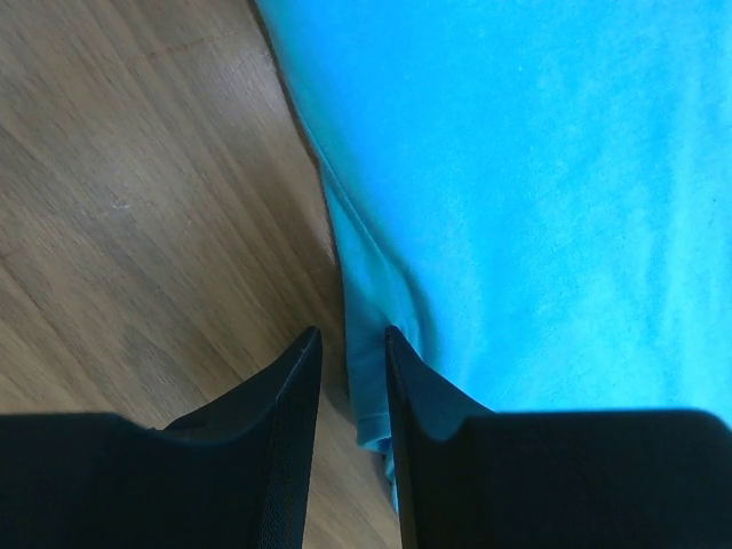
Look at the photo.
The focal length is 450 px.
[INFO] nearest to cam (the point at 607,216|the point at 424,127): the point at 424,127
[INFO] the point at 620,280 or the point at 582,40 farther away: the point at 620,280
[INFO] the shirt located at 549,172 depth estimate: 15.3 centimeters
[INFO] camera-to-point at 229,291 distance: 14.2 centimeters
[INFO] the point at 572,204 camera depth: 15.9 centimeters
